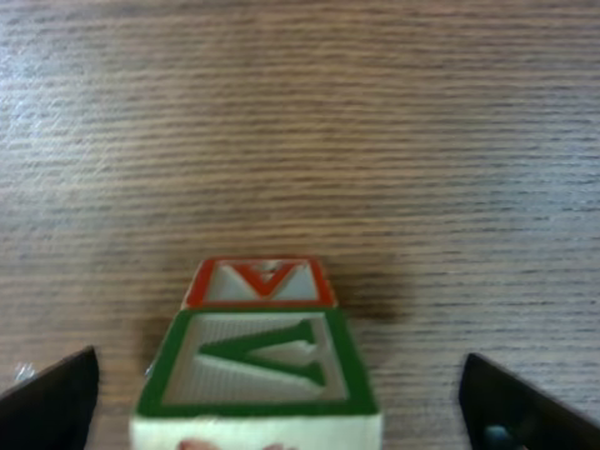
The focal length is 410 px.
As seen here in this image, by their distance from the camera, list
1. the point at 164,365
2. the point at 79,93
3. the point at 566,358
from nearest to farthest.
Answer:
the point at 164,365 → the point at 79,93 → the point at 566,358

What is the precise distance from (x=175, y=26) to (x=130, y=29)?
10 mm

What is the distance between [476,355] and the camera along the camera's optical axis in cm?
9.0

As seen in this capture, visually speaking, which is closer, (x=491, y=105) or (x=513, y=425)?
(x=513, y=425)

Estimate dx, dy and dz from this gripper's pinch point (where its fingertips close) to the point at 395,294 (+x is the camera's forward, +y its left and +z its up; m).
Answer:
(0.017, -0.031, 0.016)

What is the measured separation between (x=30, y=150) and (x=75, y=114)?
0.049 ft

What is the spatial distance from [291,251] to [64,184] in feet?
0.197

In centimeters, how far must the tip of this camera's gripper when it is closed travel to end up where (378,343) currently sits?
3.4

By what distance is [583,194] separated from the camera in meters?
0.109

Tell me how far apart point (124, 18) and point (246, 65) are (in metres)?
0.030

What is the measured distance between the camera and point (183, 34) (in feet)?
0.303

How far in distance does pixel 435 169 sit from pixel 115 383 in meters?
0.105

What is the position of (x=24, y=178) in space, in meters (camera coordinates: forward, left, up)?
(0.097, 0.069, 0.012)

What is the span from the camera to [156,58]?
0.093 m

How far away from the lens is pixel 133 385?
11.3 cm

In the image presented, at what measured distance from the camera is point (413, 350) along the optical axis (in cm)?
11.6

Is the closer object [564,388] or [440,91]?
[440,91]

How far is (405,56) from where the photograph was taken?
0.097 metres

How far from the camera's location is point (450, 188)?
0.346 feet

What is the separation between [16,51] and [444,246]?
0.115 metres

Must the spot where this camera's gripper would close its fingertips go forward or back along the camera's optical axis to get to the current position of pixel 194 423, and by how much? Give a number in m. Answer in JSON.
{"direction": "back", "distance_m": 0.042}

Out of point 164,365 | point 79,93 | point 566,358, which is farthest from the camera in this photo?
point 566,358

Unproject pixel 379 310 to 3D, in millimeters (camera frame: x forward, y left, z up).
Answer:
(112, -22, -23)

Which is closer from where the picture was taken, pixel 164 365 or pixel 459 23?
pixel 164 365

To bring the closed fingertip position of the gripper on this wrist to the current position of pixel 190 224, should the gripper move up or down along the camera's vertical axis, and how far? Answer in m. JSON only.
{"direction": "up", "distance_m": 0.035}

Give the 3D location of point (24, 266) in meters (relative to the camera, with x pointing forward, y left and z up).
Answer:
(0.102, 0.073, -0.011)

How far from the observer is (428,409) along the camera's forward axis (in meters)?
0.121
